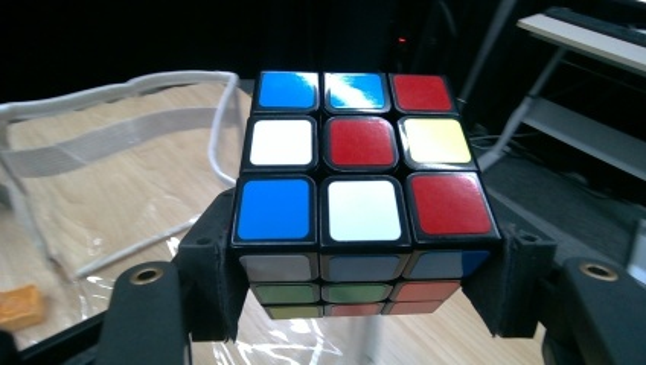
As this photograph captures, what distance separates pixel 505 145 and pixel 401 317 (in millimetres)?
1659

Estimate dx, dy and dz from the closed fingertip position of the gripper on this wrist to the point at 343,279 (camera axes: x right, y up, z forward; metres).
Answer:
(-0.004, -0.016, -0.034)

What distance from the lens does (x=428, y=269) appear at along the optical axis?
0.250ft

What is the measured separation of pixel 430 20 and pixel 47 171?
1.424 m

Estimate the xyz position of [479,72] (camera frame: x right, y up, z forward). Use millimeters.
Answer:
(863, 610, 1821)

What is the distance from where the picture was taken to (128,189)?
444mm

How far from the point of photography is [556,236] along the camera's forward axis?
1423 millimetres

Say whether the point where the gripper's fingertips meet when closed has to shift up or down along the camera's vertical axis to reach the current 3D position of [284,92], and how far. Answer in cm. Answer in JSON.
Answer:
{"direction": "up", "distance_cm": 3.1}

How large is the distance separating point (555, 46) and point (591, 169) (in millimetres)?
681

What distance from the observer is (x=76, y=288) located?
336mm

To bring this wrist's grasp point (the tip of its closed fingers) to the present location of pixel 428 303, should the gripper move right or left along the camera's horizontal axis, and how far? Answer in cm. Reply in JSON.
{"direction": "right", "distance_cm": 2.2}

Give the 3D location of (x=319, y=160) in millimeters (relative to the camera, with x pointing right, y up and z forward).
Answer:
(-1, 5, 79)

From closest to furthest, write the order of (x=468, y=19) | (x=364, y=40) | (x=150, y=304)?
(x=150, y=304) < (x=364, y=40) < (x=468, y=19)

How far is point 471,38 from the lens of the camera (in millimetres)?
1799

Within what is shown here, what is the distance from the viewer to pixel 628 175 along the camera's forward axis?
65.38 inches

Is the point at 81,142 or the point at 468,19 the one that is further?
the point at 468,19

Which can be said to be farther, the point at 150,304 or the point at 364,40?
the point at 364,40

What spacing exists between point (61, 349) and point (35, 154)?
0.236 meters

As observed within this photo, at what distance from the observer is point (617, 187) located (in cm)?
171.2

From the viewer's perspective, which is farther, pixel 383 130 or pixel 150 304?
pixel 383 130

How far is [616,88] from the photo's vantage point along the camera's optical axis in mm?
1424

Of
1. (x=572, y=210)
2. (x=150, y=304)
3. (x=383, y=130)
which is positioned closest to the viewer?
(x=150, y=304)

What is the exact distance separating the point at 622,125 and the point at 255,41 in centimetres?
168.5

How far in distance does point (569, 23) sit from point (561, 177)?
2.807 ft

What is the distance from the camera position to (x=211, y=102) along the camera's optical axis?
2.062ft

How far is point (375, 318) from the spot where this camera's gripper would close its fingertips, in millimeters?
296

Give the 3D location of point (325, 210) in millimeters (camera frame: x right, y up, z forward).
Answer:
(1, -6, 71)
